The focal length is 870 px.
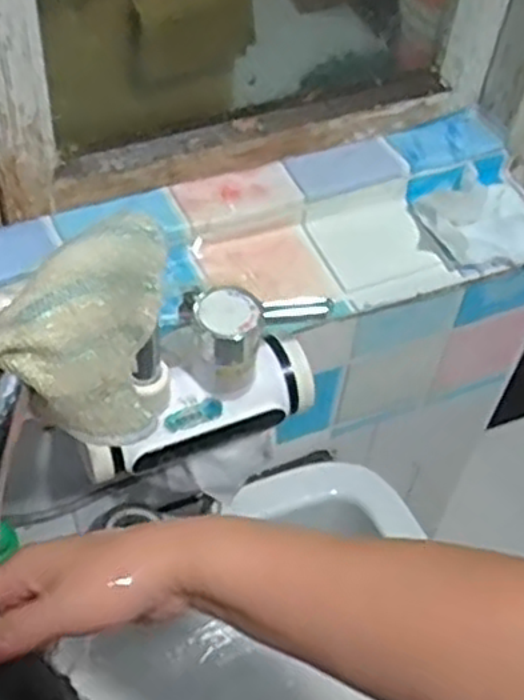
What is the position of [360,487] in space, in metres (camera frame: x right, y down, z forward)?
(0.091, 0.127, 0.819)

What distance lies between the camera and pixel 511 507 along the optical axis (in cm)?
157.2

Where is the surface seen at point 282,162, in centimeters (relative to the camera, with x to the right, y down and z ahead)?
(1.6, -16.0, 73.9)

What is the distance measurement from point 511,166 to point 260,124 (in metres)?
0.244

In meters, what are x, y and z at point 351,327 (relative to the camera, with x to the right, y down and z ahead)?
(0.071, -0.019, 0.707)

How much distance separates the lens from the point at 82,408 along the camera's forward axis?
38.2cm

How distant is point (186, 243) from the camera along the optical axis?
0.677 m

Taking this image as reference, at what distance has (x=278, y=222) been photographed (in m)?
0.701

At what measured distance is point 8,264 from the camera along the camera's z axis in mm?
650

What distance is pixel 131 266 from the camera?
423 mm

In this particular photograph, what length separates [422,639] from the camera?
0.394m

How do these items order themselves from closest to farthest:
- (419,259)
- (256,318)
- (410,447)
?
1. (256,318)
2. (419,259)
3. (410,447)

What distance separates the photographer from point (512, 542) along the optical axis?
5.173 ft

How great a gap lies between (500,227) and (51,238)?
371mm

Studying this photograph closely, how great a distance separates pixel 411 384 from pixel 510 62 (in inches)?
11.64

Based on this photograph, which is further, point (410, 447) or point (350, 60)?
point (410, 447)

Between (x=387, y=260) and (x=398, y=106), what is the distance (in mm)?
137

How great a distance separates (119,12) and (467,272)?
13.44 inches

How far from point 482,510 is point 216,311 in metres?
1.144

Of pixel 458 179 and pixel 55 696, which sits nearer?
pixel 55 696

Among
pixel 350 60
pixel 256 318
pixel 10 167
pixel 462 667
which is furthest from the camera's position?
pixel 350 60

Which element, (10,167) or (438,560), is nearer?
(438,560)

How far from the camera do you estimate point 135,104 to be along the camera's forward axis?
68.9 cm
